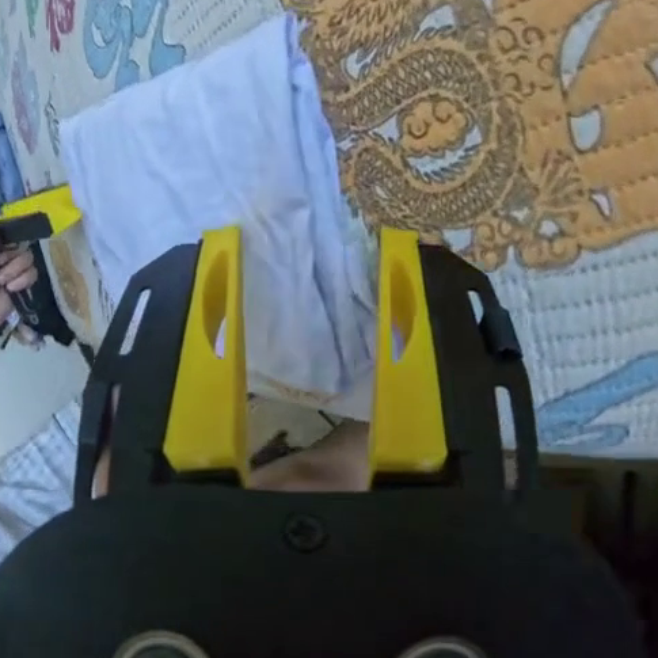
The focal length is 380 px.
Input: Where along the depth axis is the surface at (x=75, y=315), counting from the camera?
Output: 23.6 in
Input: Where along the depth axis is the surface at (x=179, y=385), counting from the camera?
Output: 2.9 in
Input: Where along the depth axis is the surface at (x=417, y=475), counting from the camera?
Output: 2.7 in
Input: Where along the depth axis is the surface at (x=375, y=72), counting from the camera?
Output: 4.7 in
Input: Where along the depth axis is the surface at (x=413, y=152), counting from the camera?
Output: 5.1 in
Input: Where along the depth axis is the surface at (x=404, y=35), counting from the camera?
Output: 4.2 in
